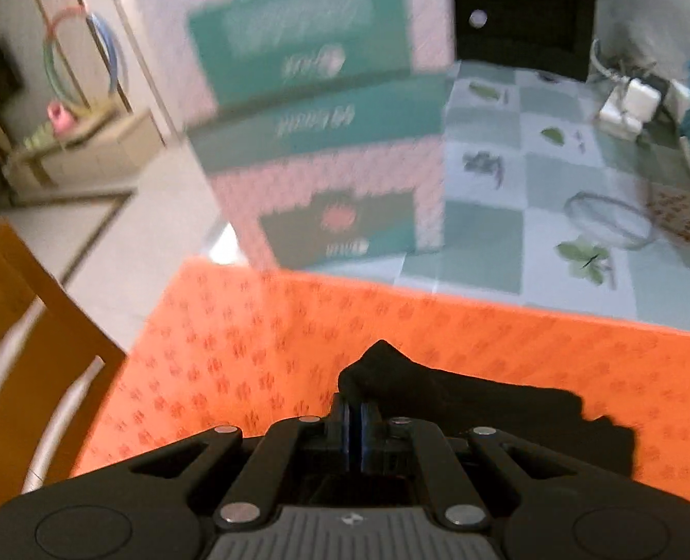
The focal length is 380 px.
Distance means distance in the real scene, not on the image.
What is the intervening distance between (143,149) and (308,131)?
99.03 inches

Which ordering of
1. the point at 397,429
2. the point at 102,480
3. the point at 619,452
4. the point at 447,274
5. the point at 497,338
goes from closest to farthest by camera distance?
the point at 102,480
the point at 397,429
the point at 619,452
the point at 497,338
the point at 447,274

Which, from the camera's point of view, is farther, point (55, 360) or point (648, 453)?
point (55, 360)

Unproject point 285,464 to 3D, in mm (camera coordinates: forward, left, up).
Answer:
(70, 12, -37)

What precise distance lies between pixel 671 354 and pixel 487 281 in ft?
0.541

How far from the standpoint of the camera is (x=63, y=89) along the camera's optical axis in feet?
7.063

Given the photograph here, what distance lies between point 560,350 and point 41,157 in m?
3.575

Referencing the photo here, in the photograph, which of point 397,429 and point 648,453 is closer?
point 397,429

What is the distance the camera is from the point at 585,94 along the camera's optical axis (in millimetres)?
472

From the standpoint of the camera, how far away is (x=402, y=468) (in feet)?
0.285

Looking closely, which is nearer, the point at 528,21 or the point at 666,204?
the point at 666,204

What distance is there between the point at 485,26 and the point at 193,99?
596 millimetres

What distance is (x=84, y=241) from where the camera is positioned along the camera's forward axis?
6.231 feet

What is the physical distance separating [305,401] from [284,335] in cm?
5.7

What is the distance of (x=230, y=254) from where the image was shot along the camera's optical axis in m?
0.349

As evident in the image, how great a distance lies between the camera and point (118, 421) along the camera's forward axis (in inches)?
10.06

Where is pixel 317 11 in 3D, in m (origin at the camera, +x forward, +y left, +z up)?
(0.163, 0.015, 0.140)

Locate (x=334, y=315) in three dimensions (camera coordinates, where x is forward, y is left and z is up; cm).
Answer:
(28.6, 0.8, -2.7)

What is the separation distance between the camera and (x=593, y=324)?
0.241 meters

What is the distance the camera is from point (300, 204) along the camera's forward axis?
268 millimetres

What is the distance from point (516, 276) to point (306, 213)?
169 millimetres

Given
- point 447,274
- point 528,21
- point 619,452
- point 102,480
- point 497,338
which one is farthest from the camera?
point 528,21

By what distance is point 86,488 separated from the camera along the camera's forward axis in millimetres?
52
